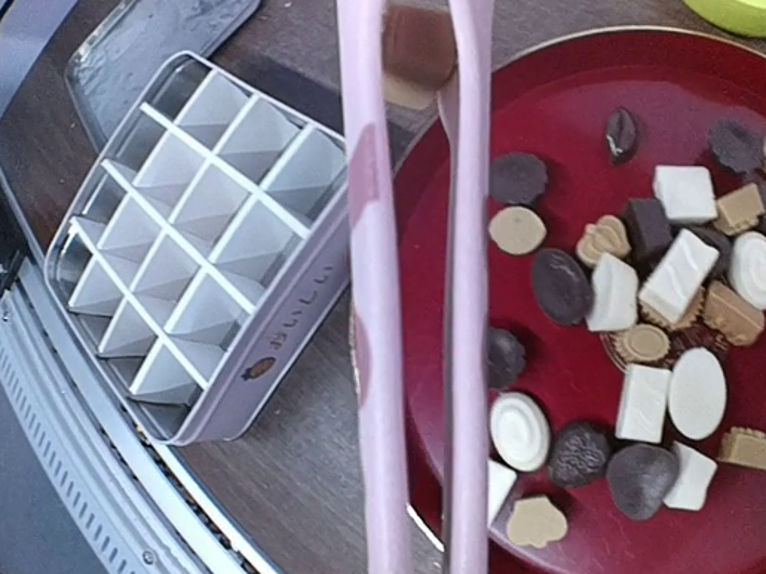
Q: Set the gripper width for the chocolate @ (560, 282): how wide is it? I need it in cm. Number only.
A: 2.5
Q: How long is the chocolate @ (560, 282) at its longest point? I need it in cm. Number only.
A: 3.8
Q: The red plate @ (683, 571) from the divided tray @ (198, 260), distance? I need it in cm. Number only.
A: 29.0
